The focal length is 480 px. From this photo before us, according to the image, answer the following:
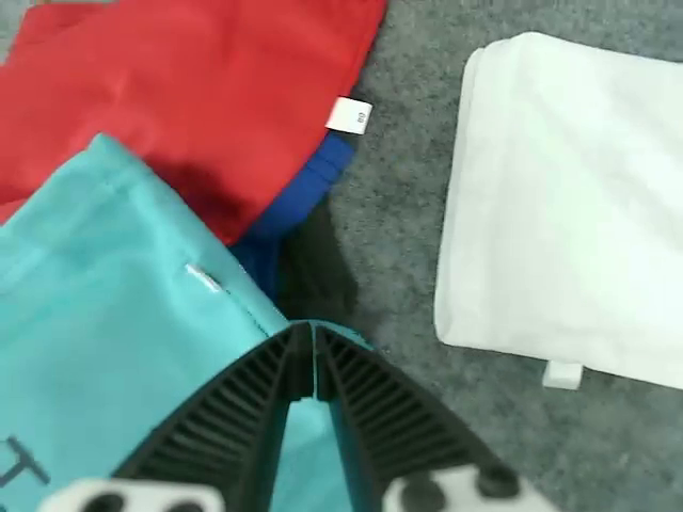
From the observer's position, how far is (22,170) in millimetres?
197

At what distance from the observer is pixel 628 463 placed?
201 mm

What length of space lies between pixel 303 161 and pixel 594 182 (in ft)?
0.394

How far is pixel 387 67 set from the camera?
20.5cm

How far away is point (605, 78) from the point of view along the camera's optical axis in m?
0.197

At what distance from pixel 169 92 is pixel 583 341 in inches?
7.72

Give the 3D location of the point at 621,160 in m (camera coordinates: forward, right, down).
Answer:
(0.199, 0.118, -0.038)

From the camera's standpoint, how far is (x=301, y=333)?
12.5cm

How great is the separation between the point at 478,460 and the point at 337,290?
0.131 metres

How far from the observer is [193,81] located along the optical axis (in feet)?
0.632

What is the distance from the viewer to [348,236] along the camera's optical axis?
210mm

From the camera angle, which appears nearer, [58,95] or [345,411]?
[345,411]

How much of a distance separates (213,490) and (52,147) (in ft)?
0.561

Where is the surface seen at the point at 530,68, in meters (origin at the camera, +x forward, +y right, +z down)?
(0.199, 0.081, -0.075)

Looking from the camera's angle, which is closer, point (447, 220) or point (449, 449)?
point (449, 449)

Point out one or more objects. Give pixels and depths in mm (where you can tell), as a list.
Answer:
- blue shirt [308,180]: 202 mm
- teal shirt [96,308]
- red shirt [202,85]: 193 mm

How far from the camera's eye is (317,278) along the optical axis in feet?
0.691
